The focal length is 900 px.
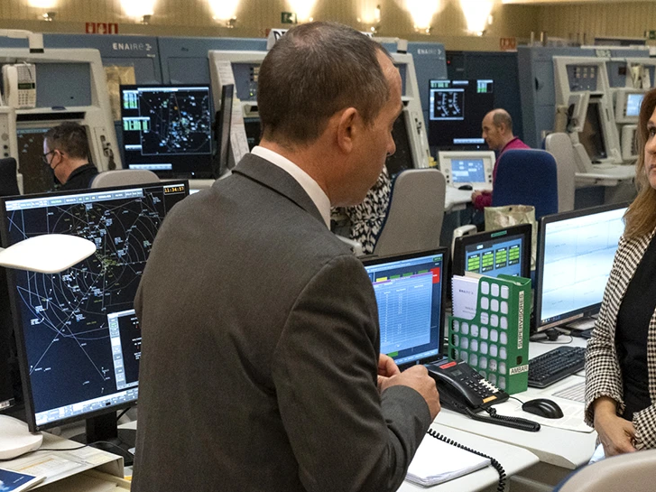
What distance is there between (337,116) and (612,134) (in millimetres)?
8271

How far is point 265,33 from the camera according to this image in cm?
1245

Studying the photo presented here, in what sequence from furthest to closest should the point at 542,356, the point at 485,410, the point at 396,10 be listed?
the point at 396,10 > the point at 542,356 > the point at 485,410

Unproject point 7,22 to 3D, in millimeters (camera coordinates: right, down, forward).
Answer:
(-3700, -2585, 10293)

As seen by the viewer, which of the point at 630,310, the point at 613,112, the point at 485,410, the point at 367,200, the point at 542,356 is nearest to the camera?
the point at 630,310

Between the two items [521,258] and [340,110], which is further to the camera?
[521,258]

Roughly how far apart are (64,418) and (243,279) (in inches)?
37.7

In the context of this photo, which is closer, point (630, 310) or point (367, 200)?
point (630, 310)

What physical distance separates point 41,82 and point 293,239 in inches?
194

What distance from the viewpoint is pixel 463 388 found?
2393 mm

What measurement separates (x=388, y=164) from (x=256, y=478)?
5.92m

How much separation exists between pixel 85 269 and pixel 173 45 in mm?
4780

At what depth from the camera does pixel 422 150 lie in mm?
7103

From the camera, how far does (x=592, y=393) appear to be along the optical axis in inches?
80.6

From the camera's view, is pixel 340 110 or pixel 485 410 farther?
pixel 485 410

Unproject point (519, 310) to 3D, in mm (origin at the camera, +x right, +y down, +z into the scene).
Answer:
(517, 173, 2439)

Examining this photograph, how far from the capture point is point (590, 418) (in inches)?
82.9

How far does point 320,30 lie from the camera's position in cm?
121

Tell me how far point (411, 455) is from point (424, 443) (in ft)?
3.00

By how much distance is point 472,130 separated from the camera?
25.3 ft

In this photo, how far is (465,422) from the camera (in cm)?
233

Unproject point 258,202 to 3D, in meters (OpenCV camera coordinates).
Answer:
(-0.09, -0.06, 1.17)

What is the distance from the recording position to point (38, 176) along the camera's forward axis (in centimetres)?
545
